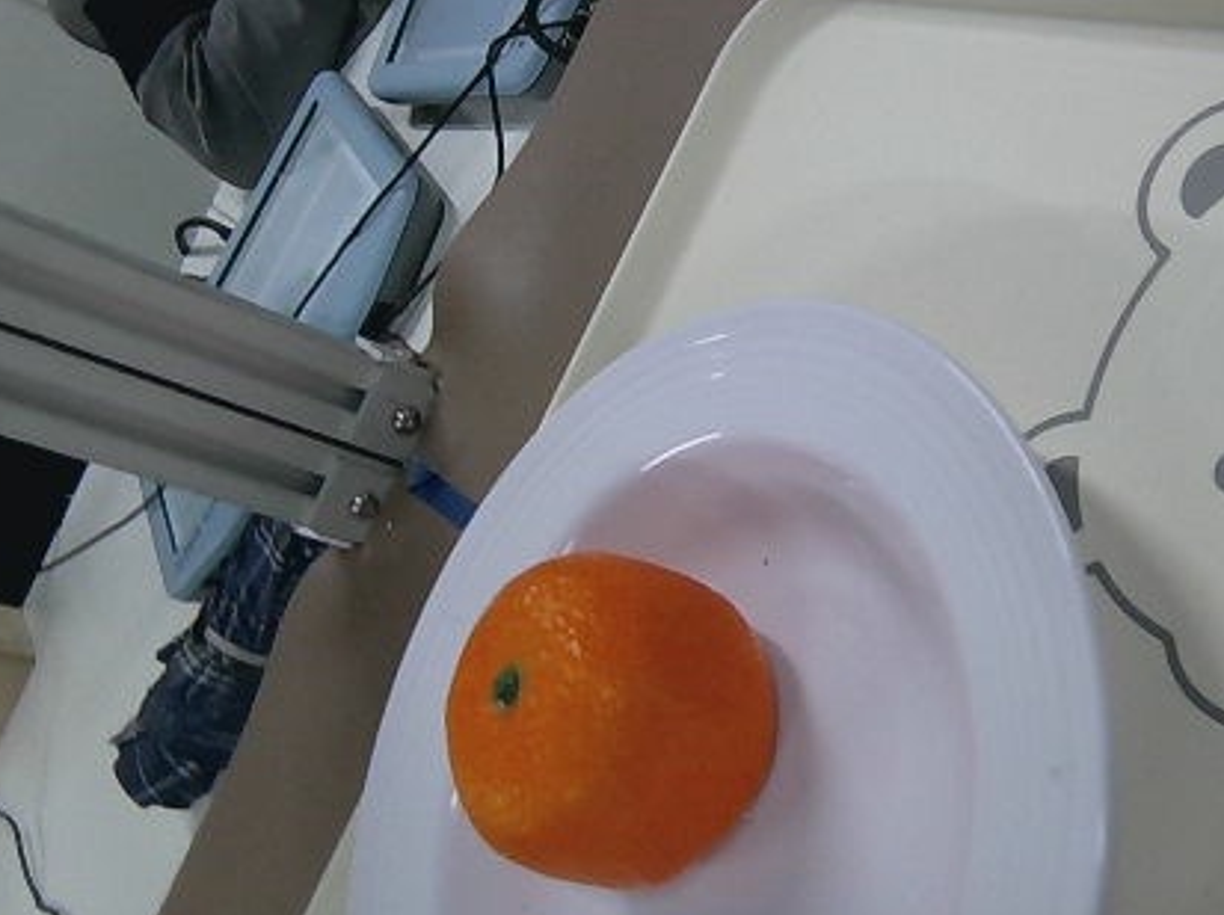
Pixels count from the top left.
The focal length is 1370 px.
<question>Does a 10 cm opening suffice to grasp the orange at <612, 691> across its width? True or false?</question>
<answer>true</answer>
<question>Give me the range from the camera to the orange at <612, 691>. Give it in cm. No need to be exact.</question>
<answer>roughly 25 cm</answer>
